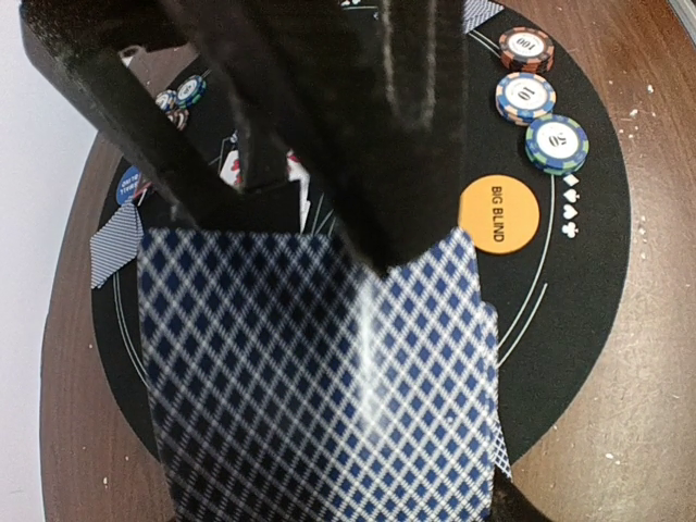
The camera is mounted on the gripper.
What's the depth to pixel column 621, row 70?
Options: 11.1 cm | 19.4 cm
19.4 cm
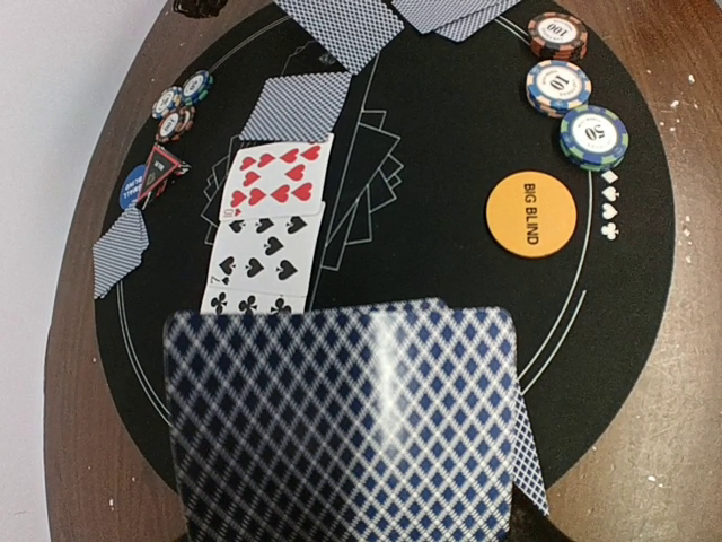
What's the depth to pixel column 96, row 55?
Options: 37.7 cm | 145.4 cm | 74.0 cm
37.7 cm
